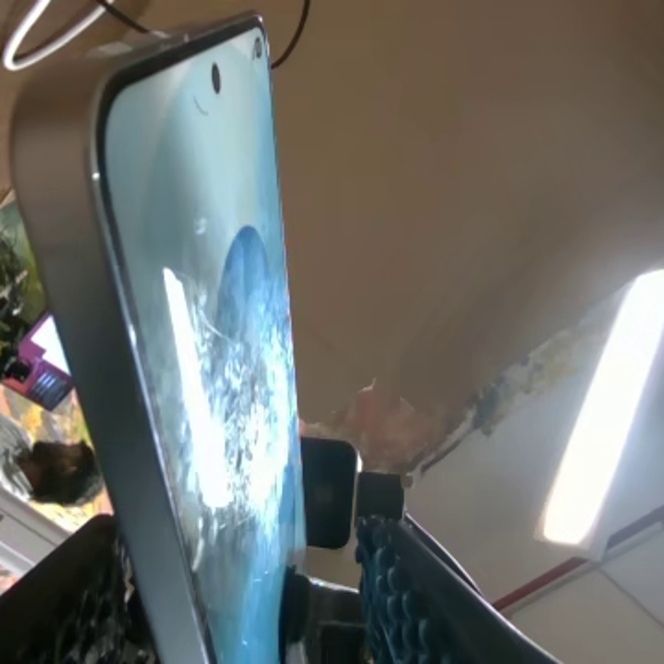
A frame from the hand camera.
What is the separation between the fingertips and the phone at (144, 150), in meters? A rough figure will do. 0.07 m, roughly.
